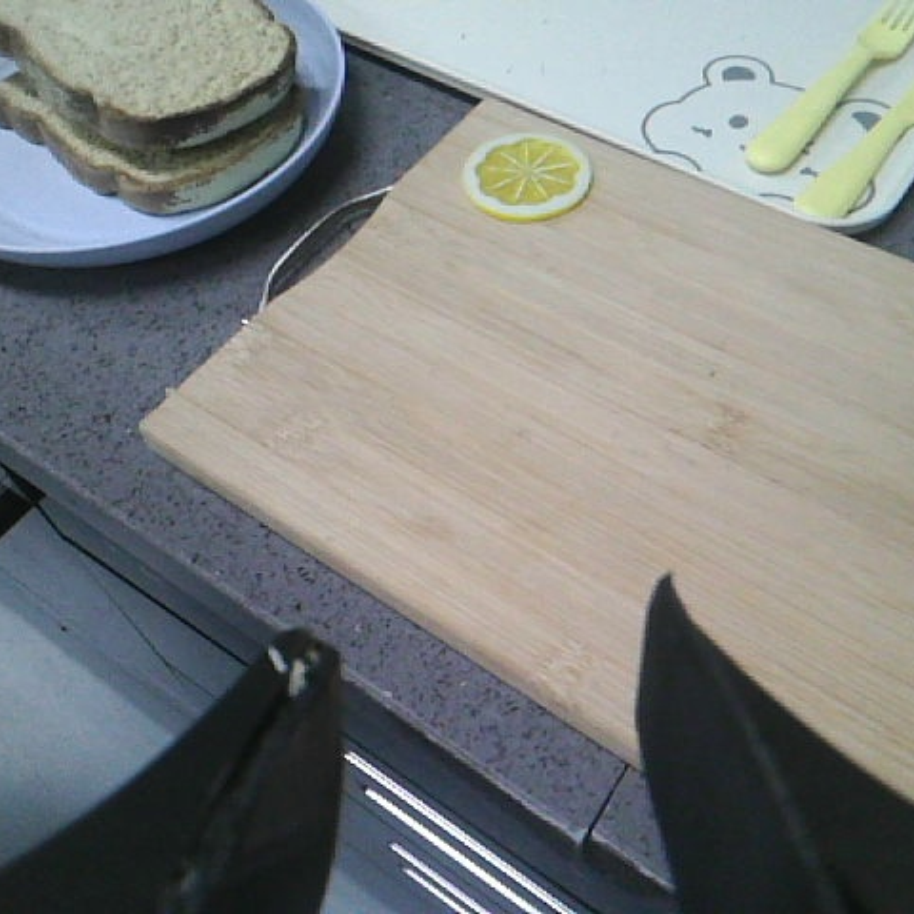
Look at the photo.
Camera frame vertical offset sign from the tool axis for the bread seen at 155,75 = Up.
